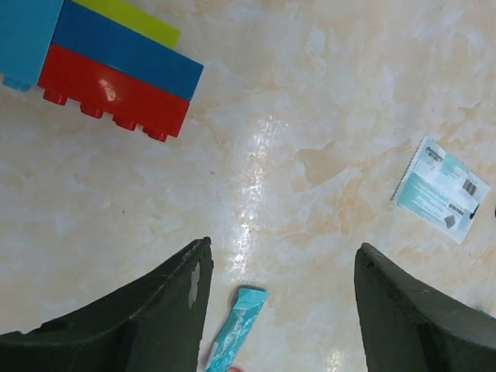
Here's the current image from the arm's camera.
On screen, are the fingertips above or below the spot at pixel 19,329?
Above
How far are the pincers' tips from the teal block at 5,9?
Approx. 143 millimetres
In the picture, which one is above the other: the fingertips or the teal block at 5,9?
The teal block at 5,9
